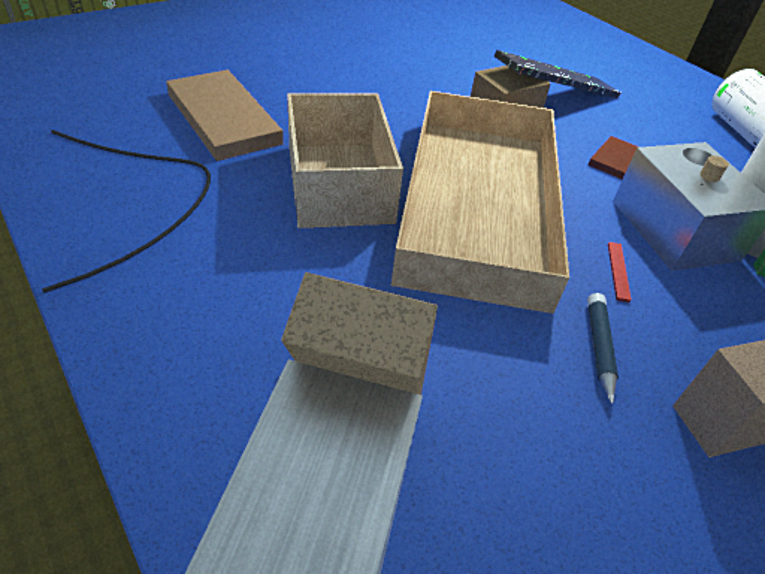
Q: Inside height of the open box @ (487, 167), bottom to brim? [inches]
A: 1.7
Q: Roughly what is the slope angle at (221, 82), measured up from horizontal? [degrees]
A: 0
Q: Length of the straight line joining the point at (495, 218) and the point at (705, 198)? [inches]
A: 7.6
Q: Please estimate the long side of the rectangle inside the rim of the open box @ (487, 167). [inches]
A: 11.1
